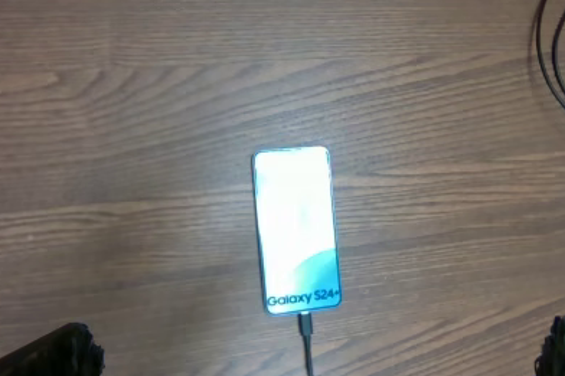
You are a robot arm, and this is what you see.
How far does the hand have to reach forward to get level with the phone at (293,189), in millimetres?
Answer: About 336 millimetres along the axis.
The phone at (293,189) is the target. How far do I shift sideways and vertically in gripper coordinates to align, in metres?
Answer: It's 0.031 metres left and 0.132 metres down.
